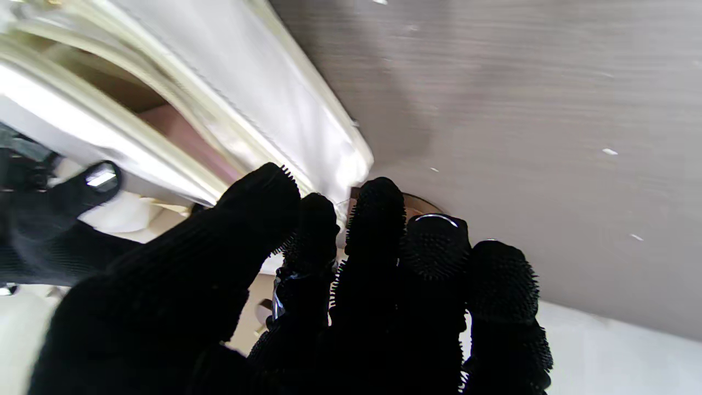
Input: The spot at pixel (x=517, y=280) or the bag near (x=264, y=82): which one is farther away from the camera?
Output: The bag near (x=264, y=82).
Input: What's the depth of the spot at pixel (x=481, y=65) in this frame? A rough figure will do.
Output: 162 mm.
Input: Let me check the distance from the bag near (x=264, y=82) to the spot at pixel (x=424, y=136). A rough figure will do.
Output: 126 mm.
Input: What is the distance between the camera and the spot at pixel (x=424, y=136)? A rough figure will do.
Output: 232 mm.
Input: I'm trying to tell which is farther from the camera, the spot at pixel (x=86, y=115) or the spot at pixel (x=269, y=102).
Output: The spot at pixel (x=269, y=102).
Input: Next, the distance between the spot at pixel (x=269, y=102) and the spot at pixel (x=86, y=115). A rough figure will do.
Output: 86 mm.
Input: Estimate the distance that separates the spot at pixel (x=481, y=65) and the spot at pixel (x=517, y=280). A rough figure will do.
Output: 130 mm.
